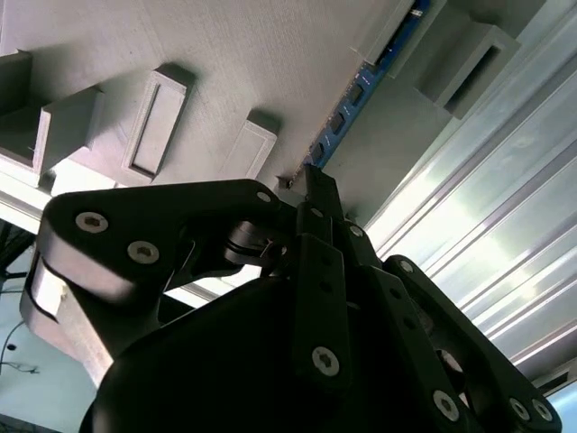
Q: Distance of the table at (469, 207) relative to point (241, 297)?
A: 177 millimeters.
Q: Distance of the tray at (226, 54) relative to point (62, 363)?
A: 1801 millimeters.
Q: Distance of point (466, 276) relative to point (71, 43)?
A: 264 millimeters.
